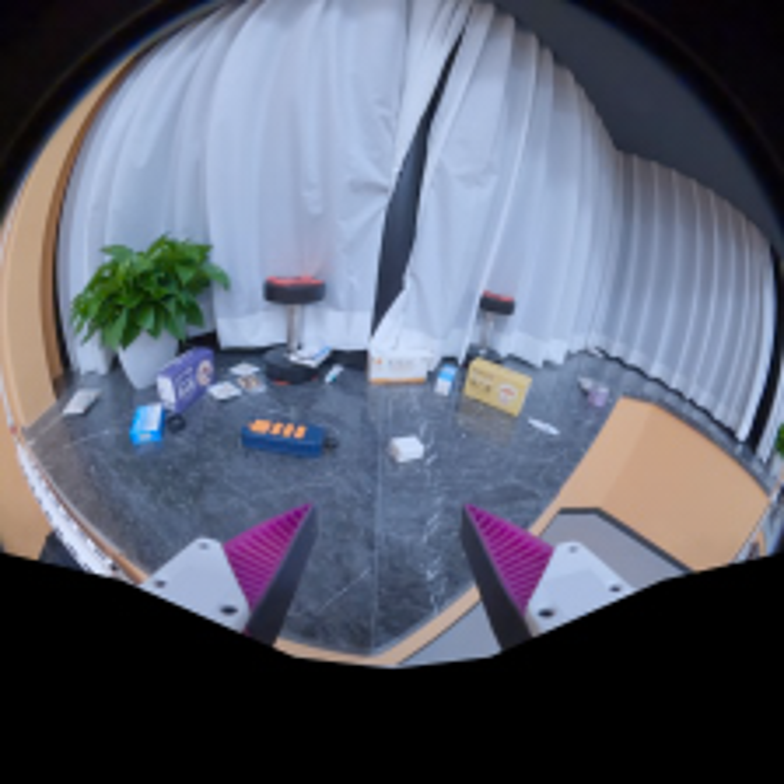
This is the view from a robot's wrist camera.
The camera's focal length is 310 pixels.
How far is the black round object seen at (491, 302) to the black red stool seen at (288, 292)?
0.634m.
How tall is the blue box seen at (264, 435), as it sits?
0.035m.
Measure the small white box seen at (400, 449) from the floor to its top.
0.026m.
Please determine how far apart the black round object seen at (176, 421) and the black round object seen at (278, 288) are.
0.392m.
